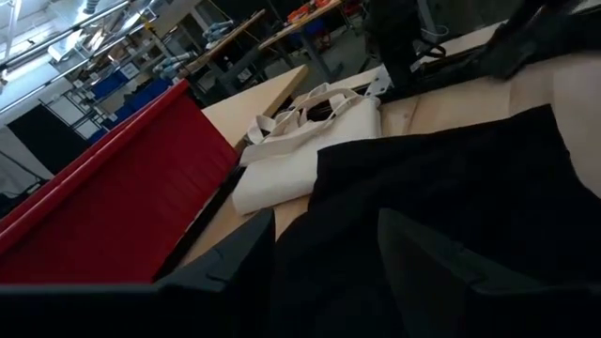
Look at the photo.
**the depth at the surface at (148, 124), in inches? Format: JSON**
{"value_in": 21.6}

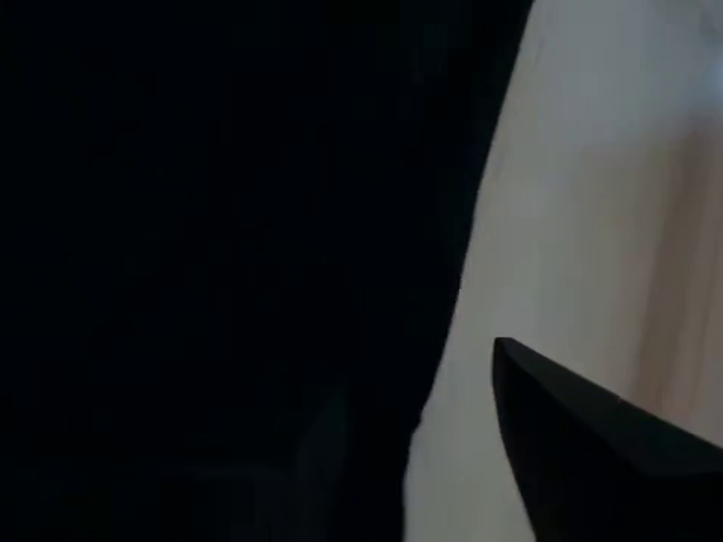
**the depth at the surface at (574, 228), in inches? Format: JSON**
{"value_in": 6.6}

